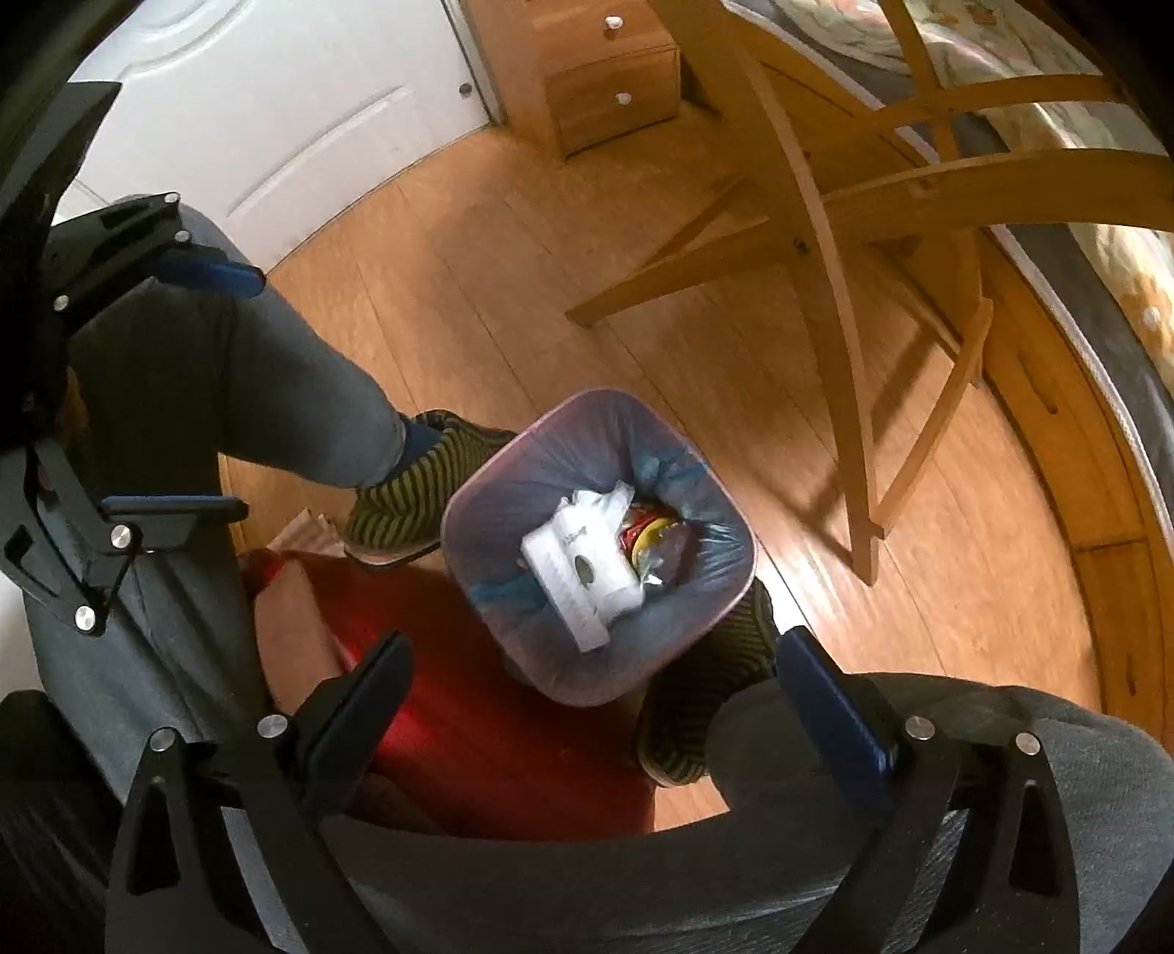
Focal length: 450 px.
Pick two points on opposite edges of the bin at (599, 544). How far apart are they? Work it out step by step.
Real size ~ 24.1 cm
Opposite edges: (515, 439), (679, 653)
Size in pixels = sqrt((679 - 515)**2 + (653 - 439)**2) = 270 px
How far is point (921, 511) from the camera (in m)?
0.595
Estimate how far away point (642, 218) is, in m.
0.791
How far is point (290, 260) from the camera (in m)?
0.923
